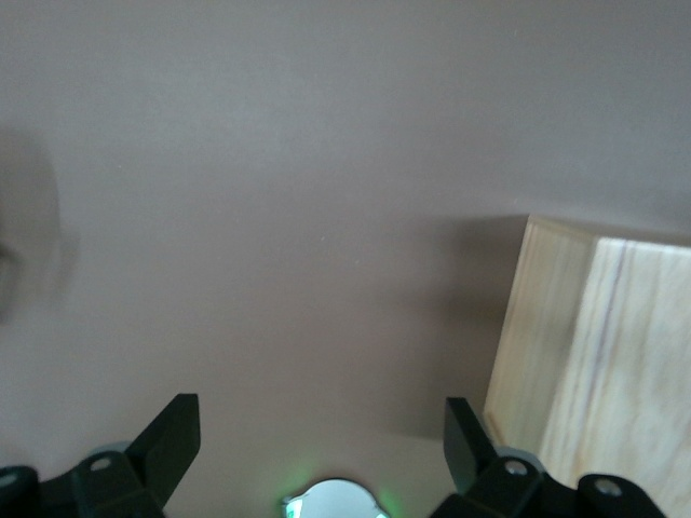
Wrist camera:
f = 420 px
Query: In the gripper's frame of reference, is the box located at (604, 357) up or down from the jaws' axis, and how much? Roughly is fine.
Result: Down: 7 centimetres.
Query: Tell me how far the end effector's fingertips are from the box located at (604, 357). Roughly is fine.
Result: 41 centimetres.
